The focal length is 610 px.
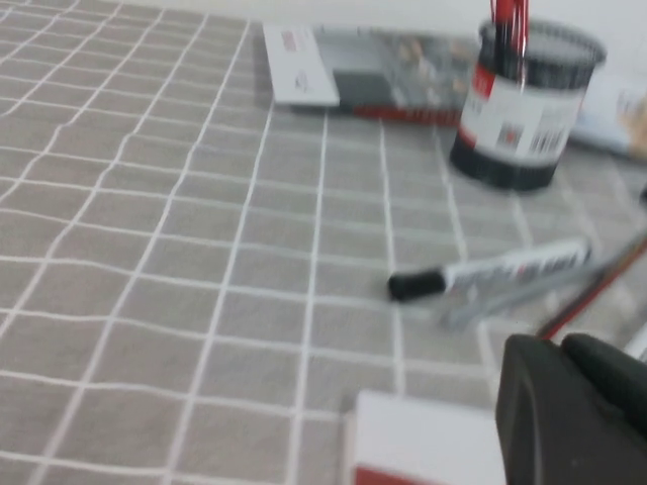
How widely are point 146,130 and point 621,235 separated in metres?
0.359

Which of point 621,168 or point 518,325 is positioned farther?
point 621,168

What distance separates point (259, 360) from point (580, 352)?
0.211 meters

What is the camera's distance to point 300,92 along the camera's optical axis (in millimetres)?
523

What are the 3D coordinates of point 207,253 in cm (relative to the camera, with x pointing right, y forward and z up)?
(-6.4, 36.1, -0.1)

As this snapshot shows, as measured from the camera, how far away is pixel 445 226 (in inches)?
16.44

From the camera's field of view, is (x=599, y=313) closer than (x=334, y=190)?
Yes

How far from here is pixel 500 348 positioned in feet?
1.078

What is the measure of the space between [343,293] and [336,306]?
0.012 m

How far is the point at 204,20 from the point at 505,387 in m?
0.675

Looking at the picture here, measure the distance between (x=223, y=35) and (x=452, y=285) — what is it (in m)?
0.444

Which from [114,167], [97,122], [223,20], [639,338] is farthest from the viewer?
[223,20]

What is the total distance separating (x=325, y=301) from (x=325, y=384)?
5.9 cm

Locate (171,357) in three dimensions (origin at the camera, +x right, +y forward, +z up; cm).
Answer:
(-7.0, 29.3, -5.1)

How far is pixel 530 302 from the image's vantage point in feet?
1.191

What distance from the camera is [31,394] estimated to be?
266 mm

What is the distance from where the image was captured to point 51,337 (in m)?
0.293

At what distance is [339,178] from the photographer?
0.452m

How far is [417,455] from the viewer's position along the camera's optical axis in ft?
0.863

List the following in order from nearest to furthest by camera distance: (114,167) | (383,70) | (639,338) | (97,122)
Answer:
1. (639,338)
2. (114,167)
3. (97,122)
4. (383,70)

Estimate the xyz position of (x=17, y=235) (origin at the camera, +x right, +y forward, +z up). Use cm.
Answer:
(-17.1, 35.2, 0.9)

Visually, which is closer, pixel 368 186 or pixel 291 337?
pixel 291 337

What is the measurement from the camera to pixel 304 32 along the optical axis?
658mm
